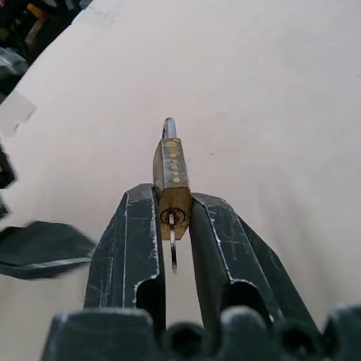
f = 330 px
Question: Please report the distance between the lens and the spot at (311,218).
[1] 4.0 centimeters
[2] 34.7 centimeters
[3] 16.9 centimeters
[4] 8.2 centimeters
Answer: 3

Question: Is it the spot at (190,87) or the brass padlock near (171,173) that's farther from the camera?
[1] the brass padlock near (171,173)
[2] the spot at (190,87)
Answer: 2

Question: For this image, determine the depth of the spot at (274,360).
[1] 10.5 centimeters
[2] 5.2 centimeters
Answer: 2

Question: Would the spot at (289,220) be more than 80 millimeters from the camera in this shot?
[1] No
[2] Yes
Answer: 2

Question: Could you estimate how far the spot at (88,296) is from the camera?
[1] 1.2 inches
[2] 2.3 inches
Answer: 2

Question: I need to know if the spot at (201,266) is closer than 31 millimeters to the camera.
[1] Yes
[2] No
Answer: 2

